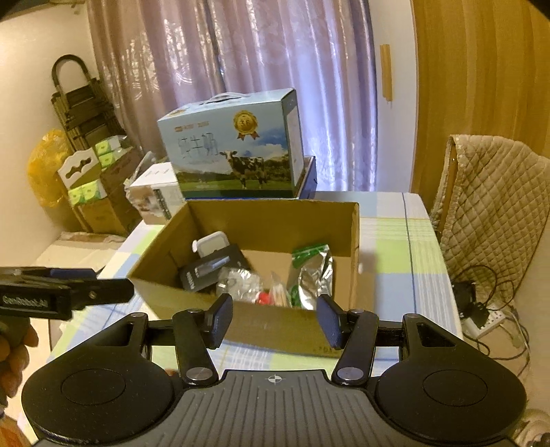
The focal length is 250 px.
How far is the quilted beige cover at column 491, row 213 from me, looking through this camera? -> approx. 50.0 cm
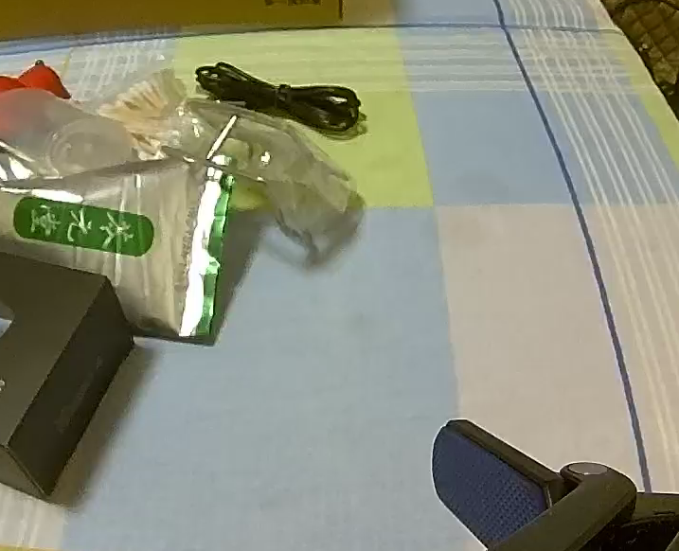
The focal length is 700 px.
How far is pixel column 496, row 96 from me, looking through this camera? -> approx. 40.7 cm
